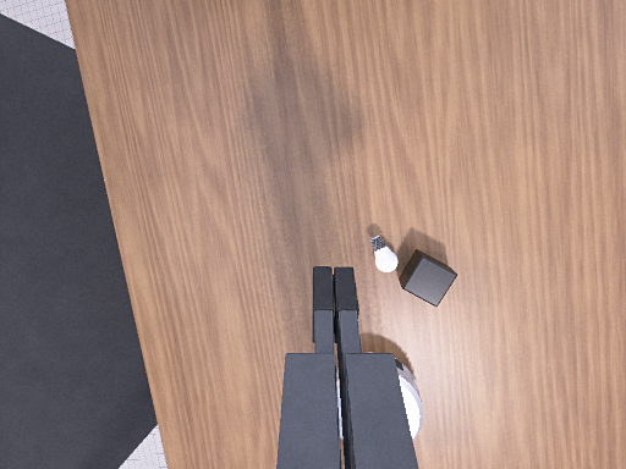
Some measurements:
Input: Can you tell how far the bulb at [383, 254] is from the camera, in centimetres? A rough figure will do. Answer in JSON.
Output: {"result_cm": 28}
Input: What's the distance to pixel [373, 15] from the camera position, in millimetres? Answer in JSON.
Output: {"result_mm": 268}
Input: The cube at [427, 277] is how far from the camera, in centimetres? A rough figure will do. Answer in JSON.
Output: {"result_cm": 26}
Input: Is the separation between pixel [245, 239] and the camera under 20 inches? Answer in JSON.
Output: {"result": true}
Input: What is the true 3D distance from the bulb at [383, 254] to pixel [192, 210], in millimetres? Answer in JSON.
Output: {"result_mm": 191}
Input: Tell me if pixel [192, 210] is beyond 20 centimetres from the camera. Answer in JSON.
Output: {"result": true}
